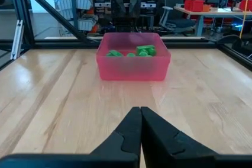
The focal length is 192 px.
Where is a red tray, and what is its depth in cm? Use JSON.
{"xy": [134, 68], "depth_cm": 46.6}
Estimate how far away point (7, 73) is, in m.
0.532
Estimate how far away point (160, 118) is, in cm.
8.8
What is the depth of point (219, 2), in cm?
247.8
